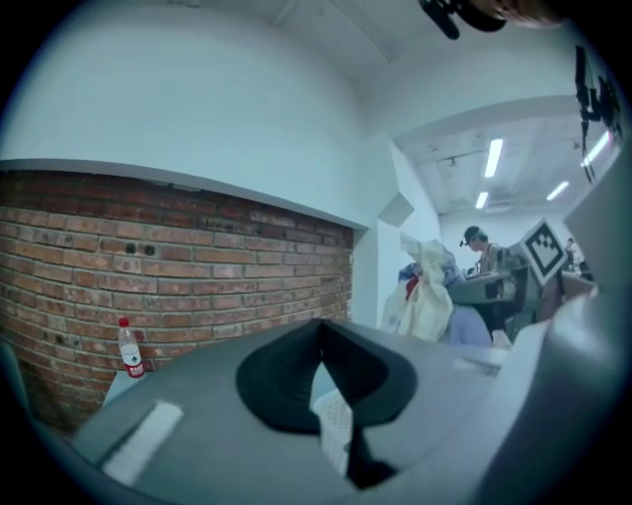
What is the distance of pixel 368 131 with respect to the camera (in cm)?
109.2

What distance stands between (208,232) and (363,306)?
95.7 centimetres

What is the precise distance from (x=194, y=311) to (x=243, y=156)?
22.59 inches

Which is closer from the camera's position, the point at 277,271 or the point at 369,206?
the point at 277,271

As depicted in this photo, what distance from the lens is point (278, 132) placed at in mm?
535

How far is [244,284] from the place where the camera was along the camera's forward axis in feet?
1.811

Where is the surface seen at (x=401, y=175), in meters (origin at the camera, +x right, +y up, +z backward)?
(0.584, 0.493, -0.900)

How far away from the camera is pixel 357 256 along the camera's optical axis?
101.0 centimetres

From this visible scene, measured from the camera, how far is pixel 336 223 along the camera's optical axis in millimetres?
942

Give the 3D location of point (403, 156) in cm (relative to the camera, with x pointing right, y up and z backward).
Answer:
(73.4, 76.7, -105.8)

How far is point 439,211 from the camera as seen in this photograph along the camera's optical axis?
4.439 meters

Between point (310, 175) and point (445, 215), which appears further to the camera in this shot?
point (445, 215)

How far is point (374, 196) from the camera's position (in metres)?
0.930

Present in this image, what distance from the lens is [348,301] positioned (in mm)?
973

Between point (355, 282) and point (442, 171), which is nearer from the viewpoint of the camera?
point (355, 282)

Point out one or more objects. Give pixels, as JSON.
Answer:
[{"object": "lifted clothes", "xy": [426, 297]}]

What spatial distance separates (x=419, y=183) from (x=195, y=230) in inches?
136.81

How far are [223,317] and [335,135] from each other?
1.106 meters
